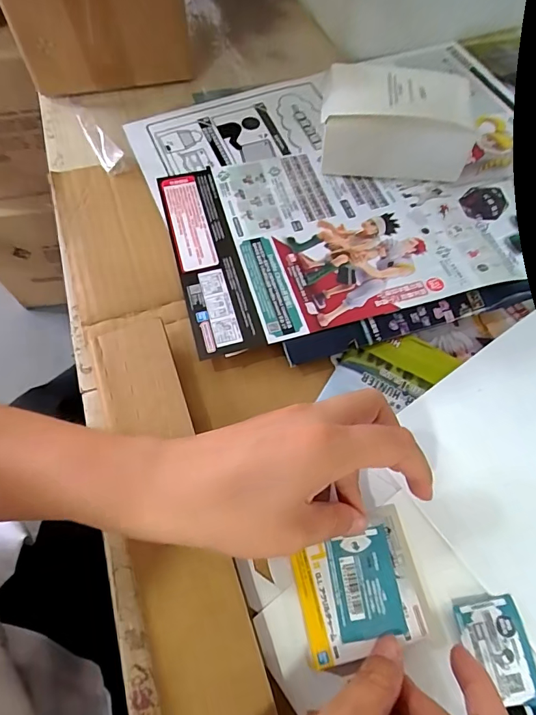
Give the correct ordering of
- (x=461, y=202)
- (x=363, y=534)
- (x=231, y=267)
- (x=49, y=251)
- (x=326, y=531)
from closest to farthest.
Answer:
(x=326, y=531)
(x=363, y=534)
(x=231, y=267)
(x=461, y=202)
(x=49, y=251)

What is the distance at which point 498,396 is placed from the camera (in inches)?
13.16

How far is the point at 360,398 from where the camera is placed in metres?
0.266

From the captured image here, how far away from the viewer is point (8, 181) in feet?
2.939

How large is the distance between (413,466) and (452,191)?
30.1 centimetres

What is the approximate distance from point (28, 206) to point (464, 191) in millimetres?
878

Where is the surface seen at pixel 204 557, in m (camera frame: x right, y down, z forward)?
(-0.040, 0.126, 0.278)

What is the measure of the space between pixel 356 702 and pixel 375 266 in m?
0.302

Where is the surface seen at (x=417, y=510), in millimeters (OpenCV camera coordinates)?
(103, 106, 303)

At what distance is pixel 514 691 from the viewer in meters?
0.258

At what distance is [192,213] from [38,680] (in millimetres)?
420

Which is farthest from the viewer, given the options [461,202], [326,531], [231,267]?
[461,202]

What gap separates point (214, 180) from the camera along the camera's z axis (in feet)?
1.417

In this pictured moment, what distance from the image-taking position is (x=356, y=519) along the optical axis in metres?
0.272

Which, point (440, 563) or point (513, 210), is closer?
point (440, 563)

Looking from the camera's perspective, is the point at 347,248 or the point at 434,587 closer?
the point at 434,587

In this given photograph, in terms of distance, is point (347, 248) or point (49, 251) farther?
point (49, 251)

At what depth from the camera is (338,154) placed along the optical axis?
0.419 m

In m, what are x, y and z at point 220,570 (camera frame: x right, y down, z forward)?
(-0.030, 0.134, 0.276)

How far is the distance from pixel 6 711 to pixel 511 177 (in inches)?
23.36

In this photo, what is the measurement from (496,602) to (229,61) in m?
0.586

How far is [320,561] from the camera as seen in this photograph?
273mm

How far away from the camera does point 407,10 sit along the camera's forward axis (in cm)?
49.6
